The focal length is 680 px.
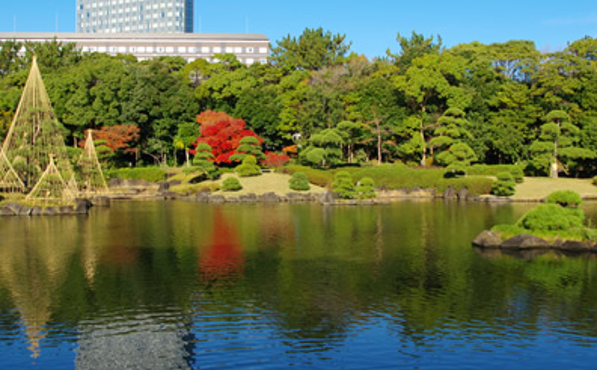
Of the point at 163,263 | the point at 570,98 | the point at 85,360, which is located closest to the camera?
the point at 85,360

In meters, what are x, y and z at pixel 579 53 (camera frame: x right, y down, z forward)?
(23.74, -11.06, 56.53)

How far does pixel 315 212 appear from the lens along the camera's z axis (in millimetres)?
39867

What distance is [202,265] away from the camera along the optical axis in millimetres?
22343

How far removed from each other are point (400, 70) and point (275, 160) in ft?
48.7

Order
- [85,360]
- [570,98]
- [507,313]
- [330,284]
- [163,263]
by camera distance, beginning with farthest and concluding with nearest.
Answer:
[570,98], [163,263], [330,284], [507,313], [85,360]

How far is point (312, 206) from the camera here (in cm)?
4389

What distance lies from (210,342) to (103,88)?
47.4m

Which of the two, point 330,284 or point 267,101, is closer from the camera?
point 330,284

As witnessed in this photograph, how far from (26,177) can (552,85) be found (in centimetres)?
3897

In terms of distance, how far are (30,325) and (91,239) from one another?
1322 centimetres

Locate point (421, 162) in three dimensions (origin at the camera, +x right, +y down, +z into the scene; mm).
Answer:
(10550, -1955, 58297)

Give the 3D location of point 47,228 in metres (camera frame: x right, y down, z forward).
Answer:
(-11.85, 2.04, 32.67)

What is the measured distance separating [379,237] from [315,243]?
3.15 meters

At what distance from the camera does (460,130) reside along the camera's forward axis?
52.2 metres

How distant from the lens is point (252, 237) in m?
28.7

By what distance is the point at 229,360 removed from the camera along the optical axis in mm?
12797

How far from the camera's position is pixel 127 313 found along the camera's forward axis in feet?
53.4

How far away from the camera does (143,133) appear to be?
199 feet

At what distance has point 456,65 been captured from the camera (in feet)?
185

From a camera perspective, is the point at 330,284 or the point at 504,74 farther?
the point at 504,74

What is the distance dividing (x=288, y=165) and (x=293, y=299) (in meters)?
39.2

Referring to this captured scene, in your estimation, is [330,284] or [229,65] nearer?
[330,284]
